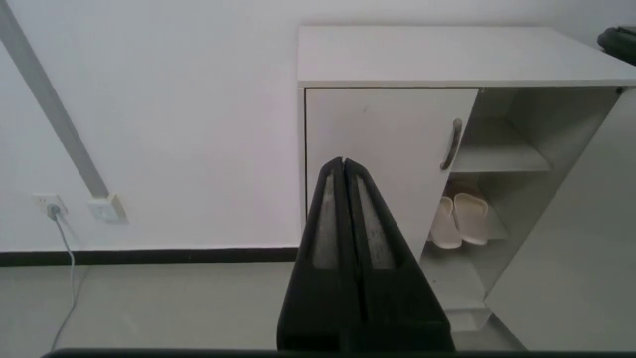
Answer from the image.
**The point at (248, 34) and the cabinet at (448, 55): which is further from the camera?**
It's the point at (248, 34).

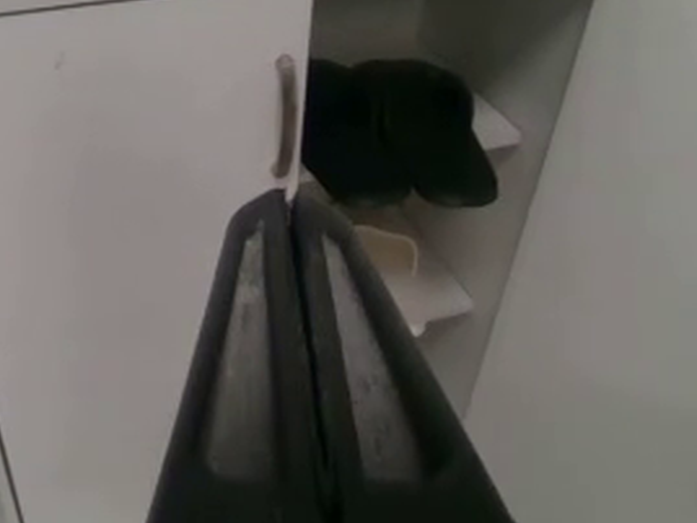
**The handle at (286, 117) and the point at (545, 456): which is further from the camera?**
It's the point at (545, 456).

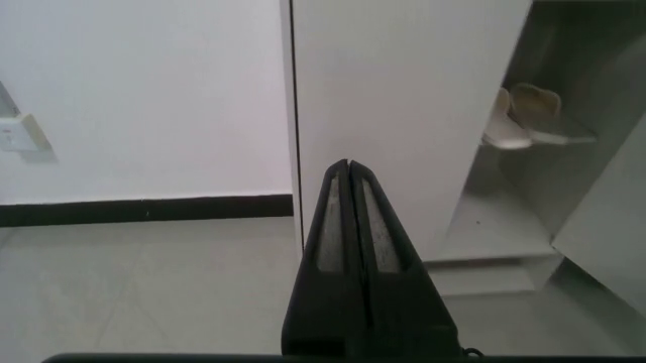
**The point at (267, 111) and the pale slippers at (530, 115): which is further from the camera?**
It's the point at (267, 111).

